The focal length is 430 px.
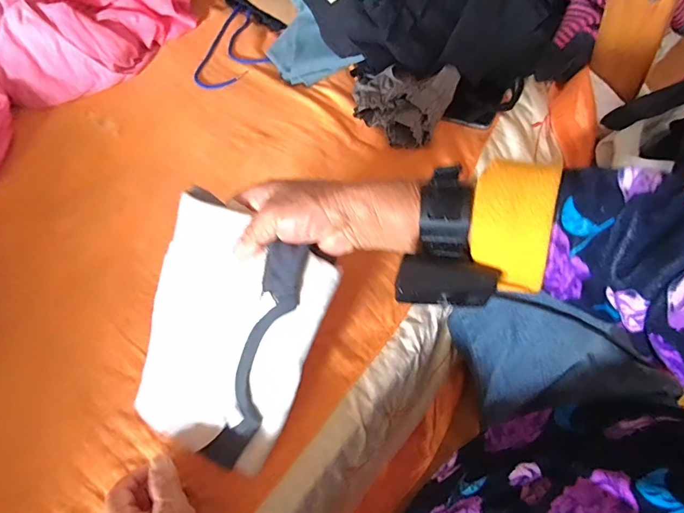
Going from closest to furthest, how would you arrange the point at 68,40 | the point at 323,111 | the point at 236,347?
the point at 236,347 → the point at 323,111 → the point at 68,40

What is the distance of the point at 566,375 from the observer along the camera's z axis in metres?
0.375

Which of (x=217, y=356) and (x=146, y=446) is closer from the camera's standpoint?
(x=217, y=356)

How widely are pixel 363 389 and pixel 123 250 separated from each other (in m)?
0.349

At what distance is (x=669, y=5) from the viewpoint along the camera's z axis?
1.424 feet

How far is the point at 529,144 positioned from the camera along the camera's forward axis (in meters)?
0.569

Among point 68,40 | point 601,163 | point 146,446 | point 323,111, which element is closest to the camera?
point 146,446

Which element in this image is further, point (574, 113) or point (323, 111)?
point (323, 111)

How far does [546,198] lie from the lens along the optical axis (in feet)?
0.903

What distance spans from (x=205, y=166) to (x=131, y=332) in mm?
241

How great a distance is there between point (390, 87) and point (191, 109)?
0.302 metres

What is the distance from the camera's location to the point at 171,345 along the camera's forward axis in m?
0.418

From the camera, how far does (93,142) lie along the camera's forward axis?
26.37 inches

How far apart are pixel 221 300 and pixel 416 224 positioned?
0.582 feet

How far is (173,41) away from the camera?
29.67 inches

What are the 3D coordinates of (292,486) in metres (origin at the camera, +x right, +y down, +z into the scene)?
(-0.046, 0.219, 0.416)

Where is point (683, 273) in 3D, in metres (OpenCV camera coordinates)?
(0.185, 0.009, 0.219)

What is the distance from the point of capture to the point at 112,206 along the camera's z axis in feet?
1.995

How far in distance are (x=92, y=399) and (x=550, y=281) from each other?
1.545 feet

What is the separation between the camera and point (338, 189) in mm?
318

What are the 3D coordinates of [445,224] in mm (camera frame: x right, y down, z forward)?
(74, -22, 300)

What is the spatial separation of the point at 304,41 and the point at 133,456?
1.914 ft

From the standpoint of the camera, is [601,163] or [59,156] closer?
[601,163]
